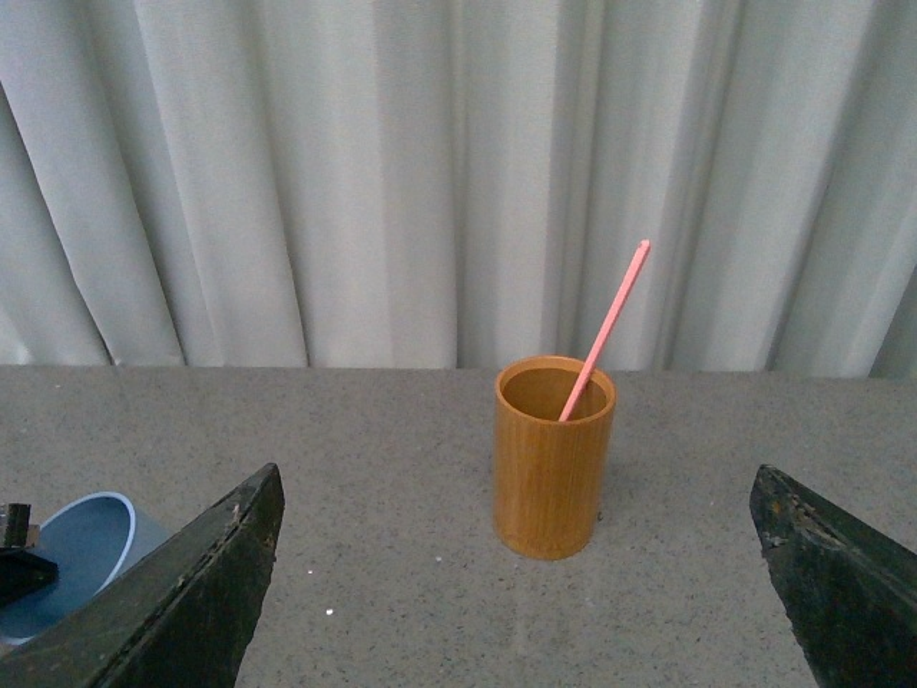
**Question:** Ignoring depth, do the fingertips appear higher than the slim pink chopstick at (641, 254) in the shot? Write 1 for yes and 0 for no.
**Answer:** 0.

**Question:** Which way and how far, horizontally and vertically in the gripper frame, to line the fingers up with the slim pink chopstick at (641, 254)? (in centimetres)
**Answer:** Move the gripper 11.7 centimetres to the right and 7.0 centimetres down.

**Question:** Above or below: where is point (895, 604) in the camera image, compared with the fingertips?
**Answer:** Point (895, 604) appears below the fingertips in the camera image.

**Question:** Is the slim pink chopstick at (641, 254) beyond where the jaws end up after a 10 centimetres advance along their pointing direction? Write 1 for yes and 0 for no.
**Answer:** 1

